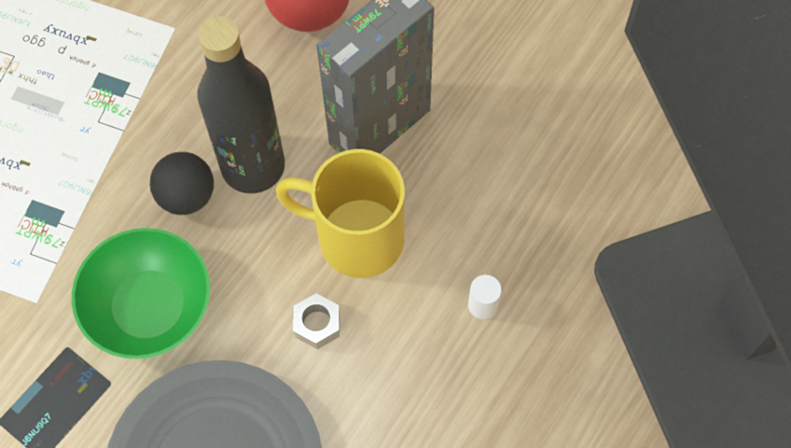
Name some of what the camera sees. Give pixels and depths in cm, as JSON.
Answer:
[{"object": "cylinder", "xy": [484, 297], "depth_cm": 107.5}, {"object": "nut", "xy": [312, 307], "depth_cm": 110.2}]

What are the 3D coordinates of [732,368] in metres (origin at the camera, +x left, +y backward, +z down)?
(-0.287, -1.082, 0.123)

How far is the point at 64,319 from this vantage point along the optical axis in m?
1.114

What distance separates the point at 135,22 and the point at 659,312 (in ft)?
1.854

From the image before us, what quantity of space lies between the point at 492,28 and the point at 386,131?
166 millimetres

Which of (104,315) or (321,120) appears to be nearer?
(104,315)

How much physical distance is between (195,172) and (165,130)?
94 mm

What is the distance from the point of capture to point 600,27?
122.2 cm

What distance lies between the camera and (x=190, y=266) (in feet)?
3.646

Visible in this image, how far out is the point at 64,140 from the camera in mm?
1180

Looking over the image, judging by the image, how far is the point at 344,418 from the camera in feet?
3.538

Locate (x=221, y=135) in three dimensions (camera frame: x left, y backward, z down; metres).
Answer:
(0.144, -1.054, -0.073)

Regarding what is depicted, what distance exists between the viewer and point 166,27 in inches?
48.26

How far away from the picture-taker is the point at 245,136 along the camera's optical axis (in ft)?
3.455

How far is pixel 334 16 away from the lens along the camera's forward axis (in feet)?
3.883

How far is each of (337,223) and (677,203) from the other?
0.308 metres

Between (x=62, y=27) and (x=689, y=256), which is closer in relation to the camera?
(x=689, y=256)
